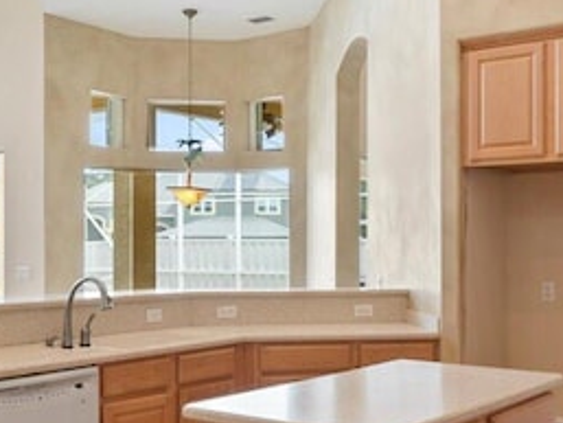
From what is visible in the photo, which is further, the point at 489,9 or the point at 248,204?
the point at 248,204

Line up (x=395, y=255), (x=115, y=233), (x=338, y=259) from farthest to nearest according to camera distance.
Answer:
(x=115, y=233) → (x=338, y=259) → (x=395, y=255)

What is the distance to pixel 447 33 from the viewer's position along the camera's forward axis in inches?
172

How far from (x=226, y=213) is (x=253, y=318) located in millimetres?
4412

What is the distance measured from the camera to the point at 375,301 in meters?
4.76

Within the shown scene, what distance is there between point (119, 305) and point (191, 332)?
1.32ft

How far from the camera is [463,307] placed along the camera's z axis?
433cm

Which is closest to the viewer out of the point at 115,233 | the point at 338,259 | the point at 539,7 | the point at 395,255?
the point at 539,7

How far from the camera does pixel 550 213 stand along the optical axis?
457 centimetres

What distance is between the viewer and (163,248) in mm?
8912

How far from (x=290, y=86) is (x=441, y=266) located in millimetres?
4430

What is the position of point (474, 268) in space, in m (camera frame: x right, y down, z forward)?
(1.05, 0.31, 4.42)

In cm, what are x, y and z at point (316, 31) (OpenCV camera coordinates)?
(34, -170, 793)

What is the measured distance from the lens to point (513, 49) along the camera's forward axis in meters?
4.17

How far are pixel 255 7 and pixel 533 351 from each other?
13.9ft

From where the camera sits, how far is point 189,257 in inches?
355

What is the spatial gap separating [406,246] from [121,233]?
174 inches

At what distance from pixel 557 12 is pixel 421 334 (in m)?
1.75

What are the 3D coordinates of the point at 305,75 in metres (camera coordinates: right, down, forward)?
(0.25, -1.35, 8.35)

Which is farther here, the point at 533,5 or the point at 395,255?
the point at 395,255

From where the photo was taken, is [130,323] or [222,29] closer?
[130,323]

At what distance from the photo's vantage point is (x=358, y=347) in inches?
168

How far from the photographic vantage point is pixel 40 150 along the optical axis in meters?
7.71
